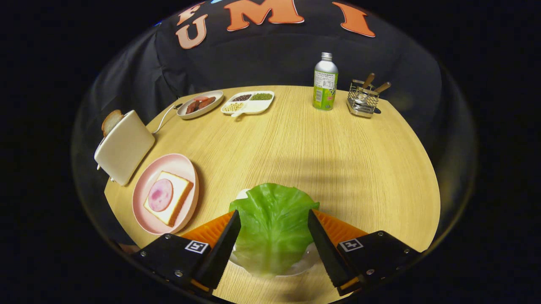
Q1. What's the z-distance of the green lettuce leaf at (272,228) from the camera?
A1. About 137 mm.

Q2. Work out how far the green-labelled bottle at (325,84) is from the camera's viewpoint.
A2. About 272 mm.

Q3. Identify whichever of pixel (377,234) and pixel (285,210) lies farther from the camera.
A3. Pixel (285,210).

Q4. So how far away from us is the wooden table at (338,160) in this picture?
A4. About 238 mm.

